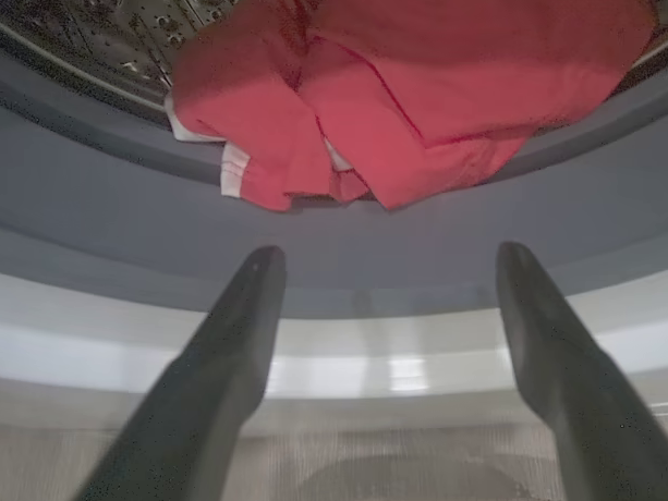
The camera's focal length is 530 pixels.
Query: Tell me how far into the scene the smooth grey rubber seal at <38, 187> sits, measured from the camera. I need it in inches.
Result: Approx. 9.3 in
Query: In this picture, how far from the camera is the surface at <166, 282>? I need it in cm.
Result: Approx. 23.6 cm
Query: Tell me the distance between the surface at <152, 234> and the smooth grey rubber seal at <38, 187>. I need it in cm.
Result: Approx. 4.8 cm
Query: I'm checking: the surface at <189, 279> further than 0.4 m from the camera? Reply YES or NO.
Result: NO
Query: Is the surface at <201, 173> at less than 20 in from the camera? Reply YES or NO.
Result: YES
